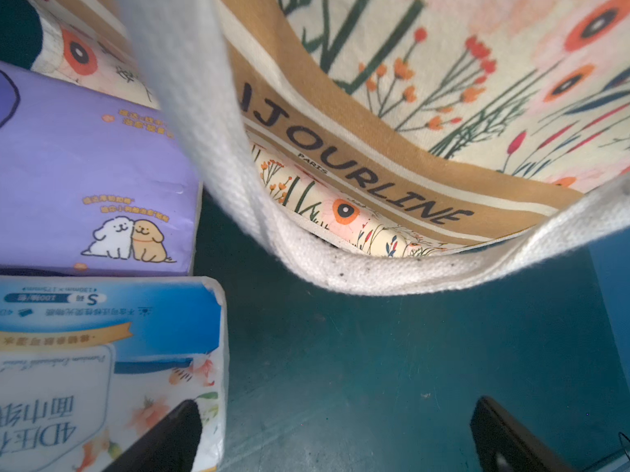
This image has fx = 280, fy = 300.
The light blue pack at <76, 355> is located 0.109 m from the end effector's fingertips.
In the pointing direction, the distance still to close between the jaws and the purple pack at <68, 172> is 0.070 m.
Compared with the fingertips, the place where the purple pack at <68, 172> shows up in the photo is higher.
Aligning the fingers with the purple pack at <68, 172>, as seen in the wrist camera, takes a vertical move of 0.053 m up.
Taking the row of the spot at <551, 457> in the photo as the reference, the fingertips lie above it.
